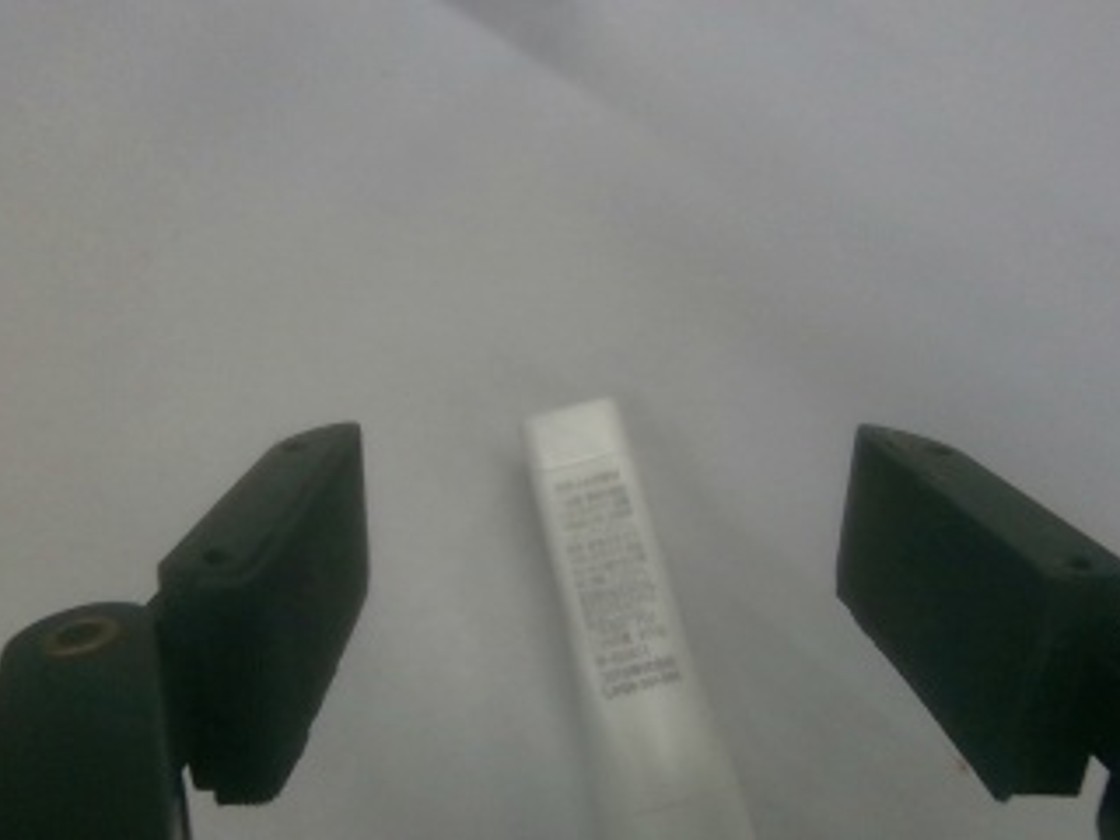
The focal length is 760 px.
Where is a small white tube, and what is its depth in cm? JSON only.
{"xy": [663, 761], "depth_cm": 11.9}
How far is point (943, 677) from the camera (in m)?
0.079
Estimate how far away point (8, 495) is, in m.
0.172
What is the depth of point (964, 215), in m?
0.173
